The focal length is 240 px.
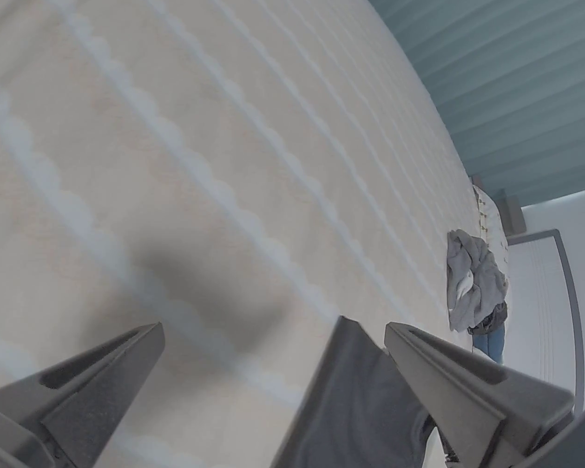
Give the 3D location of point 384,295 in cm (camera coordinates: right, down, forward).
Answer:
(11.2, 7.6, 28.2)

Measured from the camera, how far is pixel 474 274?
19.66 inches

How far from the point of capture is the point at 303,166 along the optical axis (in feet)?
0.72

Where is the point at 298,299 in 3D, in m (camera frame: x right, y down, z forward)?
(0.005, 0.052, 0.191)

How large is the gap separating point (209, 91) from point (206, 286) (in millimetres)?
147

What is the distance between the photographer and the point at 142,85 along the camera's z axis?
12.8 cm

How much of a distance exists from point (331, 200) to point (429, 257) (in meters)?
0.28

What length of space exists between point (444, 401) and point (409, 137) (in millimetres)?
533

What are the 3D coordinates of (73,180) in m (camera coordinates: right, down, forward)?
(-0.117, -0.026, 0.096)

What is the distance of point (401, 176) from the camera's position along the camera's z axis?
386 mm

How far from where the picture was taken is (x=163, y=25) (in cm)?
13.8

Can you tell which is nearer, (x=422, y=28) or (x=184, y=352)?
(x=184, y=352)

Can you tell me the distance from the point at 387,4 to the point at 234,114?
1.43 metres

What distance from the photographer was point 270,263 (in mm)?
178

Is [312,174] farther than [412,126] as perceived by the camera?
No

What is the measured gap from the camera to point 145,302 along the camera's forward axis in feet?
0.38

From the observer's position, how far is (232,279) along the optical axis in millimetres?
155

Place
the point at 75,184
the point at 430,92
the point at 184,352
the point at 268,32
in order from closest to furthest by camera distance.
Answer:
the point at 75,184
the point at 184,352
the point at 268,32
the point at 430,92

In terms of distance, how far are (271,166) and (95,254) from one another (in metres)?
0.14

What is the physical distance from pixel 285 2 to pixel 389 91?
29.9cm

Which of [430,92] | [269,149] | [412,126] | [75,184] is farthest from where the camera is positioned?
[430,92]

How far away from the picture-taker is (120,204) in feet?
0.37

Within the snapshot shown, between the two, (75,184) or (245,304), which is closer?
(75,184)
